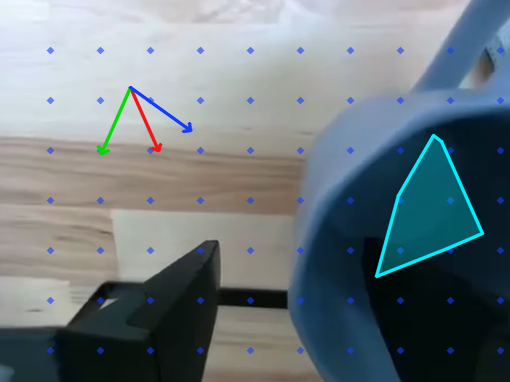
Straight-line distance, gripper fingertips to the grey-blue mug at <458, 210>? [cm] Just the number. 9.4
